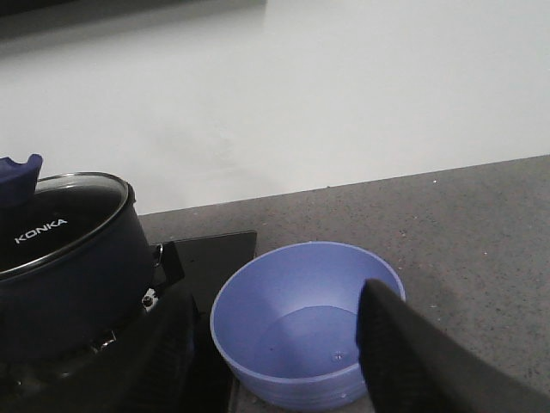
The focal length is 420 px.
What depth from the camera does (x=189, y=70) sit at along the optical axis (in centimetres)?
56.7

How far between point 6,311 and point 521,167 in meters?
0.611

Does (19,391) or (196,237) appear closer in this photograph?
(19,391)

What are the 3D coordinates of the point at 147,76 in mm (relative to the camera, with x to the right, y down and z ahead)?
(-177, -164, 572)

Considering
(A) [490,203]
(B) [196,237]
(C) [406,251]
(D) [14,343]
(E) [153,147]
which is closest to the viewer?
(D) [14,343]

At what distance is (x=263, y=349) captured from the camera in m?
0.364

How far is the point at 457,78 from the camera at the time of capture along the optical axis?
1.841 feet

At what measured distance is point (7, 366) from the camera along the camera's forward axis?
0.395 meters

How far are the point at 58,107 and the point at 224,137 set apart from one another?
9.28 inches

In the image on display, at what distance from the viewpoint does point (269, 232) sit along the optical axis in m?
0.561

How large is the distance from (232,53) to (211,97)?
0.066 m

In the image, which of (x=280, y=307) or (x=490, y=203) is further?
(x=490, y=203)

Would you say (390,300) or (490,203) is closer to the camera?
(390,300)

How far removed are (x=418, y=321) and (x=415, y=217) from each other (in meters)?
0.459

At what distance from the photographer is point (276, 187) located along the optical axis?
2.137ft

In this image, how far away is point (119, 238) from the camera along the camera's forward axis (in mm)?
345

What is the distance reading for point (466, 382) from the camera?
0.223 feet

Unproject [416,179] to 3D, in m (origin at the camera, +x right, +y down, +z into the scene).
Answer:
(0.200, -0.026, 0.613)

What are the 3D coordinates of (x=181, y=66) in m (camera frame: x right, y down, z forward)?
(-0.129, -0.174, 0.564)

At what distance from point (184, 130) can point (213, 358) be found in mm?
340

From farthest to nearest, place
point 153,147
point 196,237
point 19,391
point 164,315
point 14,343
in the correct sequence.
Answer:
1. point 153,147
2. point 196,237
3. point 19,391
4. point 14,343
5. point 164,315

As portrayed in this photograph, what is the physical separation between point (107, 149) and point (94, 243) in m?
0.343

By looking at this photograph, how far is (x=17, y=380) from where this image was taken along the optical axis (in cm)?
38.3
